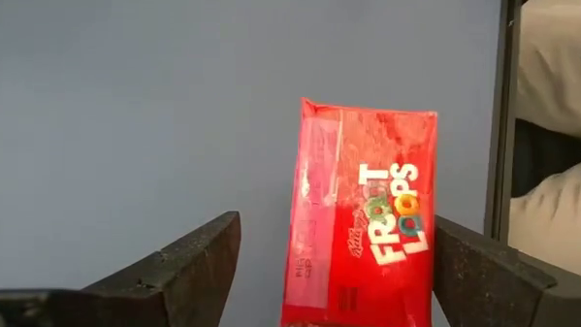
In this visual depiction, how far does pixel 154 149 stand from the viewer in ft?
0.75

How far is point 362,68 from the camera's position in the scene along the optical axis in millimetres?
265

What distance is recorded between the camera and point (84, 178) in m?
0.22

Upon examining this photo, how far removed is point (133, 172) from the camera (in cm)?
22.2

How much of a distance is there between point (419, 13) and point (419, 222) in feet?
0.86

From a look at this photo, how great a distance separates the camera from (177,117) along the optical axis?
23.6 centimetres

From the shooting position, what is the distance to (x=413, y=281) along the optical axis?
0.09 meters

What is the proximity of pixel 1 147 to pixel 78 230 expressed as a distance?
0.257 ft

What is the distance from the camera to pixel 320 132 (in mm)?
102

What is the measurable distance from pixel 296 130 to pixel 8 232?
0.20m

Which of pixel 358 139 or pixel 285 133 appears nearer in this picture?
pixel 358 139

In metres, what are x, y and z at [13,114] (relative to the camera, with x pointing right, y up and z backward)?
(-0.193, 0.034, -0.224)

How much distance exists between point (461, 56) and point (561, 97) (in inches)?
5.97

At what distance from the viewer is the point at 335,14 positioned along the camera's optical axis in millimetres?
275

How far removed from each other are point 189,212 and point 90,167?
0.07 metres

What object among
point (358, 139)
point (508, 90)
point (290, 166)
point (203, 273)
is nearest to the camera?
point (203, 273)

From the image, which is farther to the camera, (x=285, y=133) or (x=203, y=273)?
(x=285, y=133)

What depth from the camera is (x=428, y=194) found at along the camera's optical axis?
9.3 centimetres

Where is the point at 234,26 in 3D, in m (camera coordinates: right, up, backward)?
(-0.046, 0.112, -0.261)

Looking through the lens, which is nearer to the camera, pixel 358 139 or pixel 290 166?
pixel 358 139

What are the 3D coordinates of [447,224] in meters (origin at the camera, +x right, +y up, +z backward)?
(0.047, -0.018, -0.091)

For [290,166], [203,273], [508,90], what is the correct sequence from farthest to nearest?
[508,90] → [290,166] → [203,273]

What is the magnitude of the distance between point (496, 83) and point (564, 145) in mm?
173
